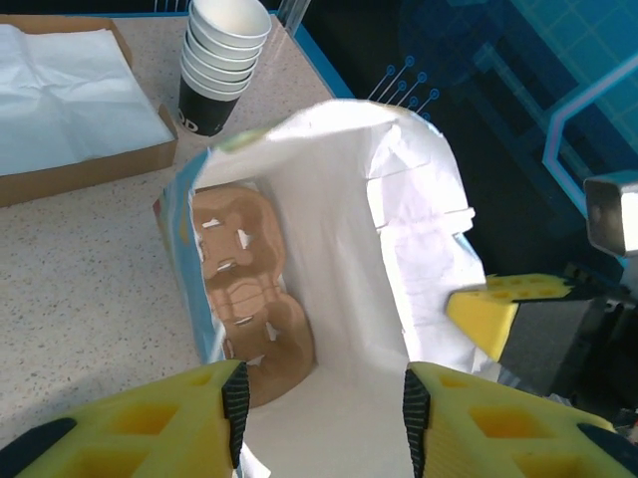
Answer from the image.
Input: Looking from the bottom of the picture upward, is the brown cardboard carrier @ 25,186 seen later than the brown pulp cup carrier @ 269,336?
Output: yes
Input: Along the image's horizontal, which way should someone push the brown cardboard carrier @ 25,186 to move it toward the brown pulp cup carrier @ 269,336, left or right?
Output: right
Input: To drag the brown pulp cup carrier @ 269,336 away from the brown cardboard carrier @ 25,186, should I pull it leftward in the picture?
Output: no
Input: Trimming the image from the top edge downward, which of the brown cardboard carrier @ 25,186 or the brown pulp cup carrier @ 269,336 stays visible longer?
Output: the brown pulp cup carrier
